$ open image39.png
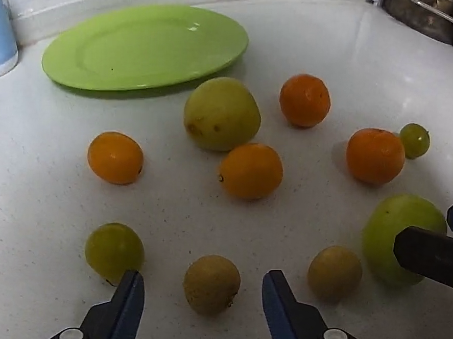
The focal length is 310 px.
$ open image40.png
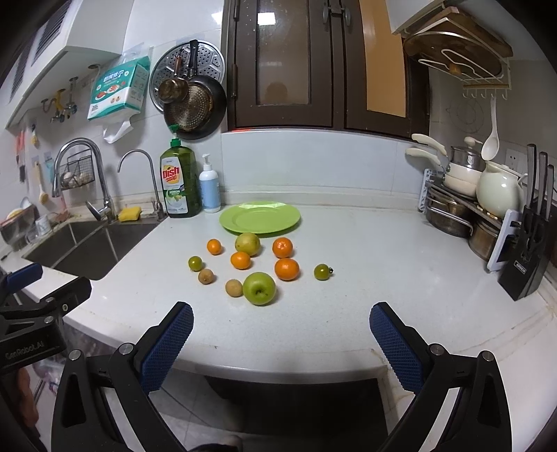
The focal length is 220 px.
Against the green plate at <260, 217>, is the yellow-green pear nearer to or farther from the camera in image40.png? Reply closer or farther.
closer
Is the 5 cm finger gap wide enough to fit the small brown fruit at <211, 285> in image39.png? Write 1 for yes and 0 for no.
1
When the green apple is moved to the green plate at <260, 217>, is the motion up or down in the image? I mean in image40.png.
up
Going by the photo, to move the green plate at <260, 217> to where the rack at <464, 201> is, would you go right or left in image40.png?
right
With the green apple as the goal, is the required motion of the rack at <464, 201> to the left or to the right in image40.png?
left
